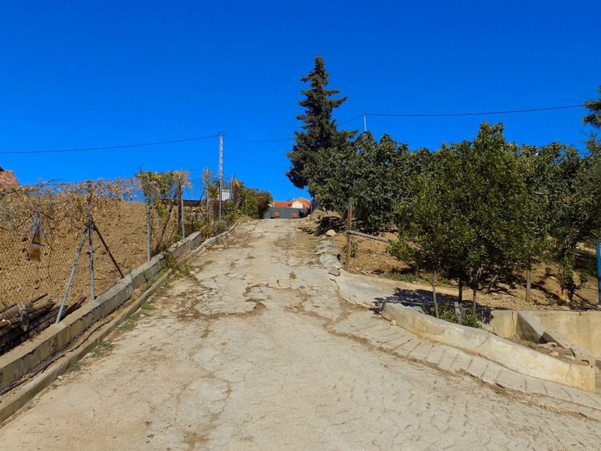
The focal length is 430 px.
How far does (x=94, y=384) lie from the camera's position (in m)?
4.99

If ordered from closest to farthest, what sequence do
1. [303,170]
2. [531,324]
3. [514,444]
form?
[514,444]
[531,324]
[303,170]

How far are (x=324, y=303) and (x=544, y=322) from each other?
4.92 metres

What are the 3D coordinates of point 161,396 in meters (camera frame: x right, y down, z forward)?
(-1.50, 1.85, 4.67)

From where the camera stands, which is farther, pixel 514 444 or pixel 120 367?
pixel 120 367

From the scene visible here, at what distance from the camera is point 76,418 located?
4207 millimetres

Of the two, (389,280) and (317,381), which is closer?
(317,381)

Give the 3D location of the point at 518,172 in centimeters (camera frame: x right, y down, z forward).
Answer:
(369, -89, 704)

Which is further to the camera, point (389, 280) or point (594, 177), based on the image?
point (389, 280)

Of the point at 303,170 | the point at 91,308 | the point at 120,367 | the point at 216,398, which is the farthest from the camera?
the point at 303,170

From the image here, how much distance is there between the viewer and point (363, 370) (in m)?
5.63

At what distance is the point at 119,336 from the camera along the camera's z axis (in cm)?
672

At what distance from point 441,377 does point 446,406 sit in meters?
0.98

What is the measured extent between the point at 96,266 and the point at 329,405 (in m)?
7.32

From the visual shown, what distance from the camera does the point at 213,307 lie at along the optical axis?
8.47 m

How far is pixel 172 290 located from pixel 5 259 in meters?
3.19

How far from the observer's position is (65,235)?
9.77m

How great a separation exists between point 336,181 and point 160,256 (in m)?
9.38

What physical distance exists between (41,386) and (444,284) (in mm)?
10880

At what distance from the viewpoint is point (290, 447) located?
12.1 feet

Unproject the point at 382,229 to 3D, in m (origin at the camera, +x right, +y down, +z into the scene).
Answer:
(3.49, 0.16, 17.91)

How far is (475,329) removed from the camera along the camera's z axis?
6.65 m

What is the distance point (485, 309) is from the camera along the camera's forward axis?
9.36 metres
